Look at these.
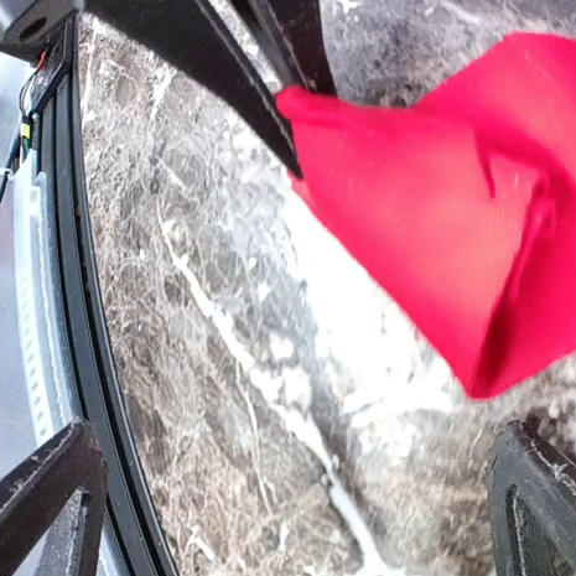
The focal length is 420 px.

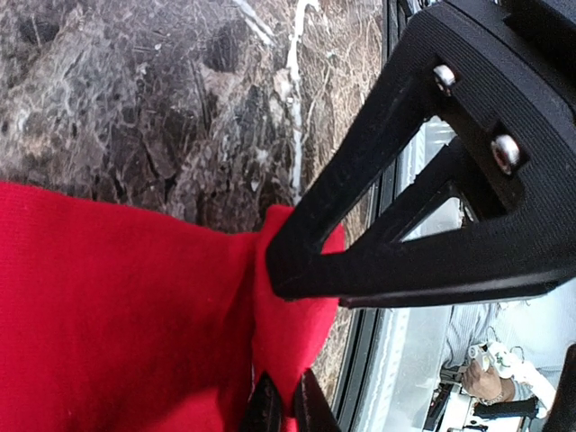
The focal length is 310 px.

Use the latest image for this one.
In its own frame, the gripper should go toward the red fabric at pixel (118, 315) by 3.8 centimetres to the left and 4.0 centimetres up.
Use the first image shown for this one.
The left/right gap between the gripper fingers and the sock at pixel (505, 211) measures 3.6 centimetres to the right.
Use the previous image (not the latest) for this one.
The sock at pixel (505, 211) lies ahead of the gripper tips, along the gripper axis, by 1.6 centimetres.
